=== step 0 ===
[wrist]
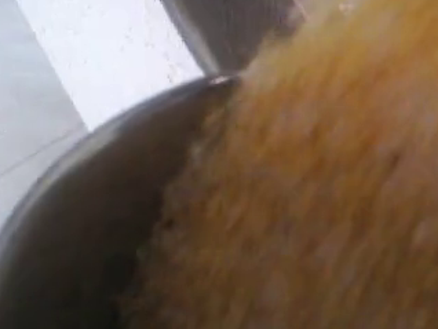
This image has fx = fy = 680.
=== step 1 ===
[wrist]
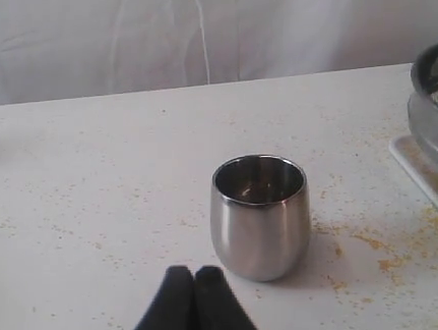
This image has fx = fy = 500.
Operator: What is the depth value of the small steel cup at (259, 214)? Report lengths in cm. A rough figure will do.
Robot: The photo places the small steel cup at (259, 214) at a depth of 33 centimetres.
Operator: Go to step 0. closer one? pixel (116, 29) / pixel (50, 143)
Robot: Between pixel (116, 29) and pixel (50, 143), the one closer to the camera is pixel (116, 29).
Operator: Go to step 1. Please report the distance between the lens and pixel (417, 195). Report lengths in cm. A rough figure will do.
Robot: The estimated depth of pixel (417, 195) from the camera is 46 centimetres.
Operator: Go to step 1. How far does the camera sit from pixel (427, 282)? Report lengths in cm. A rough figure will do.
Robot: Pixel (427, 282) appears at a camera distance of 37 centimetres.
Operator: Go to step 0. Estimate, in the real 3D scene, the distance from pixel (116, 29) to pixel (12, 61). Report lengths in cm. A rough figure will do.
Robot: Pixel (116, 29) and pixel (12, 61) are 16 centimetres apart.
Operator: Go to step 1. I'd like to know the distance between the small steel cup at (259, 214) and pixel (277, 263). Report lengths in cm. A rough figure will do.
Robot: A straight line from the small steel cup at (259, 214) to pixel (277, 263) would be 4 centimetres long.
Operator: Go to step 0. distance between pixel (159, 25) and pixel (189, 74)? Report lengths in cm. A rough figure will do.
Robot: The estimated distance from pixel (189, 74) to pixel (159, 25) is 3 centimetres.
